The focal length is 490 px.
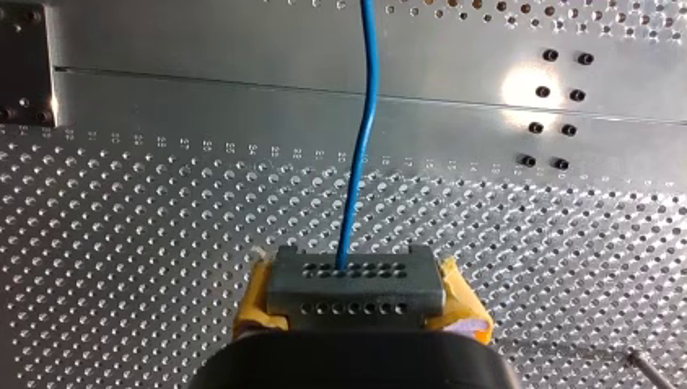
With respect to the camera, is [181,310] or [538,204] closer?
[538,204]

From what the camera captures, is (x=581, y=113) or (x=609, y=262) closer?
(x=581, y=113)

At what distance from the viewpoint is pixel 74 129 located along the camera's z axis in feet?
1.422

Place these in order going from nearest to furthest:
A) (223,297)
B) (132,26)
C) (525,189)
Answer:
(132,26), (525,189), (223,297)

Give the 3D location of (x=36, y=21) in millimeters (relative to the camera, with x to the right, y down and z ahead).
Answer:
(-249, -140, 404)

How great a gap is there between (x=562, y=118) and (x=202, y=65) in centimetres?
31.2

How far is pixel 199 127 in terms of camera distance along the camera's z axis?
1.421ft

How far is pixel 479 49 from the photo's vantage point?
0.414 m

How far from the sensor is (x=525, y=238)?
0.462 meters

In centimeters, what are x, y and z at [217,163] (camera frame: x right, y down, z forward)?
(-11.4, -2.8, 44.4)

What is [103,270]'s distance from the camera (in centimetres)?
47.1

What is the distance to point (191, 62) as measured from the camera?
1.370 ft

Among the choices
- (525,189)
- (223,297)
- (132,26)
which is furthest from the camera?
(223,297)

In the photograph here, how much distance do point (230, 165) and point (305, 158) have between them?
0.222 ft

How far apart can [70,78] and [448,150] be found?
33.1 centimetres

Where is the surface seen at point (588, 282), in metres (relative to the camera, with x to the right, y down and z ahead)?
(0.238, 0.085, 0.474)

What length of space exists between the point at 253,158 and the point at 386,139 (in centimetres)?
12.1

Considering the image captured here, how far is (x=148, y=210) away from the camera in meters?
0.454

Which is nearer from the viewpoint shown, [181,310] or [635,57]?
[635,57]

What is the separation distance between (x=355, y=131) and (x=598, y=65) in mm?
211

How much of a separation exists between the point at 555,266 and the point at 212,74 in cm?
36.1

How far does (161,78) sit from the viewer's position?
0.422 metres

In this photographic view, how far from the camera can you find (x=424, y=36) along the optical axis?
41.1 cm
